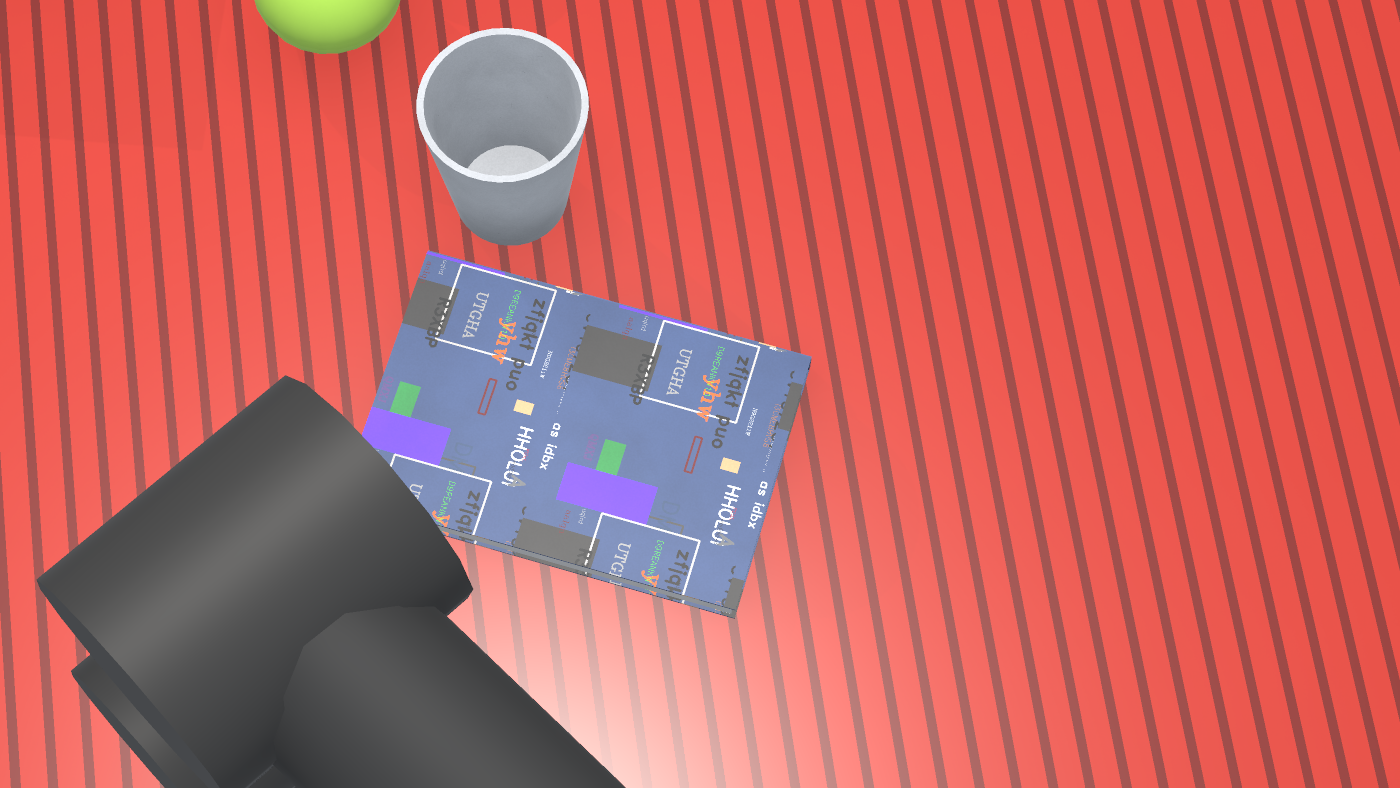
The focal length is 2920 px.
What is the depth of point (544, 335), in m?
1.266
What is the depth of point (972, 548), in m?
1.248
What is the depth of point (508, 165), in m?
1.305
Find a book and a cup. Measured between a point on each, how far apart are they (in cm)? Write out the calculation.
Book: pixel (586, 431), depth ≈ 125.0 cm
Cup: pixel (505, 130), depth ≈ 129.8 cm
Difference in the image plane ≈ 13.8 cm
Depth difference = 129.8 − 125.0 = 4.8 cm
Total distance = √(difference in the image plane² + depth difference²) = √(13.8² + 4.8²) = 14.6 cm
